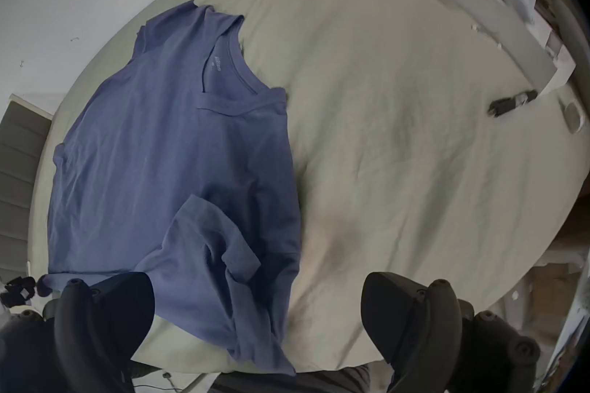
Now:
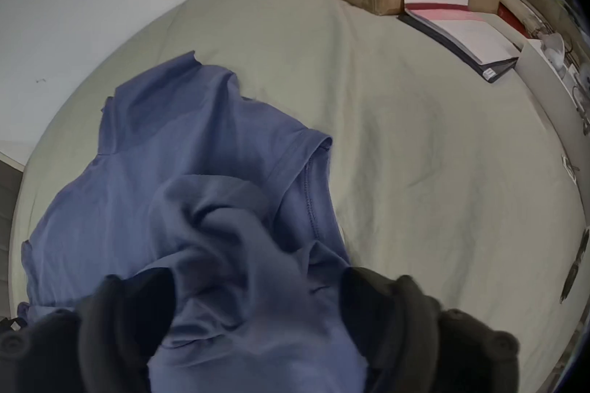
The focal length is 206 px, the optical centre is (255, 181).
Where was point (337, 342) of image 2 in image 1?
[233, 85]
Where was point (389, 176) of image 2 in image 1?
[270, 24]
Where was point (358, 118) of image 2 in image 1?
[264, 10]
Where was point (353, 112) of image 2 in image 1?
[263, 9]
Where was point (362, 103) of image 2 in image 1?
[269, 5]
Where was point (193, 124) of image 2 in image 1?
[188, 29]
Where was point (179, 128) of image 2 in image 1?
[182, 32]
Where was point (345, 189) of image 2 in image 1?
[248, 32]
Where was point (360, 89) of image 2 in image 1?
[272, 0]
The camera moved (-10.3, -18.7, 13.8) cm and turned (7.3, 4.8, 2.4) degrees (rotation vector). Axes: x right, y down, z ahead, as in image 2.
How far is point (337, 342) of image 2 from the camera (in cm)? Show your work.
In image 1: (233, 85)
Lens distortion: too large to triangulate
Depth by eye: about 10.0 cm
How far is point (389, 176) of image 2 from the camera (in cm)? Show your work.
In image 1: (270, 24)
Lens distortion: too large to triangulate
Depth by eye: about 12.8 cm
